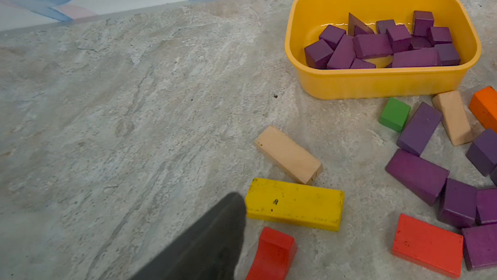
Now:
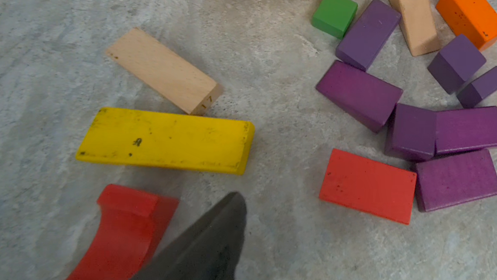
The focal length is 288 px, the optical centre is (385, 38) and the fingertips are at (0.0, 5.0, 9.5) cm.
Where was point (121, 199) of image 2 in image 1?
[272, 236]
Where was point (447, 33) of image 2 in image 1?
[478, 127]
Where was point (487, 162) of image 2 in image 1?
out of view
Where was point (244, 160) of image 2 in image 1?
[340, 218]
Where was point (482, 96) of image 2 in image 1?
out of view
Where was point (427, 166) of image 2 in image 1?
[471, 231]
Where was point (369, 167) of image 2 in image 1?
[427, 229]
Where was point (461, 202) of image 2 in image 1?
out of view
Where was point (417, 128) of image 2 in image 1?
[462, 197]
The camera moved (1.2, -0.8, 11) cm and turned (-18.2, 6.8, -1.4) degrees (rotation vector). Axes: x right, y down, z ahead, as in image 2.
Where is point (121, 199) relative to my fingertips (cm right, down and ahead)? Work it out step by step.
In image 1: (272, 236)
Lens distortion: small
With the camera's turn undone = (272, 236) rotated by (18.2, -6.8, 1.4) degrees = (247, 126)
Shift in x = 247 - 121 = 126 px
Pixels from centre = 247 - 385 = -138 px
Depth = (focal length × move right - pixels from centre × move ahead) / shift = (288 × 1.2 - (-138) × 11) / 126 = (345.6 - (-1518)) / 126 = 1863.6 / 126 = 14.8 cm
Right of the camera ≈ -13.6 cm
Down from the camera ≈ 7.8 cm
From the fingertips = (right, down, depth) - fingertips = (-13.6, 7.8, 14.8) - (0.0, 5.0, 9.5) = (-13.6, 2.8, 5.3) cm
If I closed now, would that point be between the fingertips? no
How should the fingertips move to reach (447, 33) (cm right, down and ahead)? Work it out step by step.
In image 1: (478, 127)
Lens distortion: small, but non-square pixels can throw off triangulation
Depth by eye ≈ 27.3 cm
Right of the camera = (x - centre x) × depth / focal length = (447 - 385) × 27.3 / 288 = 5.9 cm
Down from the camera = (y - centre y) × depth / focal length = (33 - 38) × 27.3 / 288 = -0.5 cm
From the fingertips = (right, down, depth) - fingertips = (5.9, -0.5, 27.3) - (0.0, 5.0, 9.5) = (5.9, -5.5, 17.8) cm
If I closed now, would that point be between the fingertips? no
